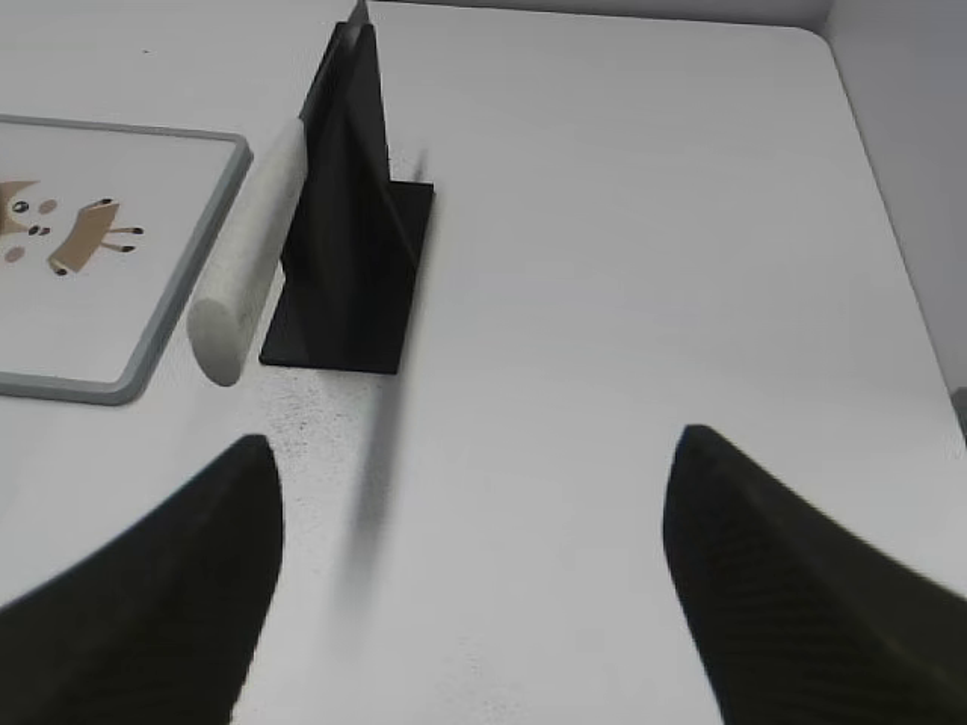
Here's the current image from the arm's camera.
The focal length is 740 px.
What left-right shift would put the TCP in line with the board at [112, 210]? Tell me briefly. Around 22.6 cm left.
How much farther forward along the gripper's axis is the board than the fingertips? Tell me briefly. Around 37.2 cm forward.
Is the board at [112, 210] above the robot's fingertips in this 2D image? Yes.
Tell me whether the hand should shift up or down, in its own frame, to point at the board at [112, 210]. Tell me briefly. It's down.
